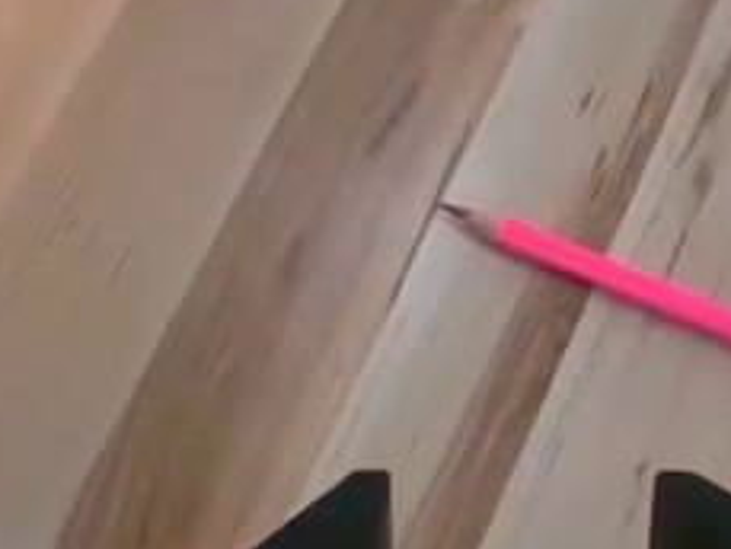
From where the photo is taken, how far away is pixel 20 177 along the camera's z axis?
241mm

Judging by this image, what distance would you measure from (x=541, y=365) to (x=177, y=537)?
0.316ft

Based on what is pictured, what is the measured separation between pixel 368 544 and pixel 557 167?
193 millimetres

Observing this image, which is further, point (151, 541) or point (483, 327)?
point (483, 327)

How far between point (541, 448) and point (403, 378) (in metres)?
0.039

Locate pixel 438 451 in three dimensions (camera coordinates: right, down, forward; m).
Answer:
(0.018, 0.043, 0.246)

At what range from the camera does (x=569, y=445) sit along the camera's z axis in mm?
253

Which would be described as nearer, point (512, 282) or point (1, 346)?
point (1, 346)

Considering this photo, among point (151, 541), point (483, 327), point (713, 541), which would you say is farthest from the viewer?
point (483, 327)

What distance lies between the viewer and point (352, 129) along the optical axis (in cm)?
25.8

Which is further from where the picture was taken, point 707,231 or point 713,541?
point 707,231

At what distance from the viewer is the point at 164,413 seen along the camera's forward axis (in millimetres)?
237

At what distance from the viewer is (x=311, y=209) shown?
25.2 cm

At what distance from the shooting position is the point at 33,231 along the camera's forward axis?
9.41 inches

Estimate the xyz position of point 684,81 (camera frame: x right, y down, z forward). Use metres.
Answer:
(0.087, -0.052, 0.279)

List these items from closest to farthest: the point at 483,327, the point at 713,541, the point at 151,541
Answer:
the point at 713,541 < the point at 151,541 < the point at 483,327

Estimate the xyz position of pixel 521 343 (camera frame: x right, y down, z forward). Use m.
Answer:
(0.039, 0.017, 0.256)

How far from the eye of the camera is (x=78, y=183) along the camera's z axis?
0.243 metres

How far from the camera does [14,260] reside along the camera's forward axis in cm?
23.7

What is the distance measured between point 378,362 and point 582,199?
0.227ft

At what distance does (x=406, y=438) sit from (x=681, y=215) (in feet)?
0.313

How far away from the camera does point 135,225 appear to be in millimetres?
244

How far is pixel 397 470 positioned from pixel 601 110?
0.109 m
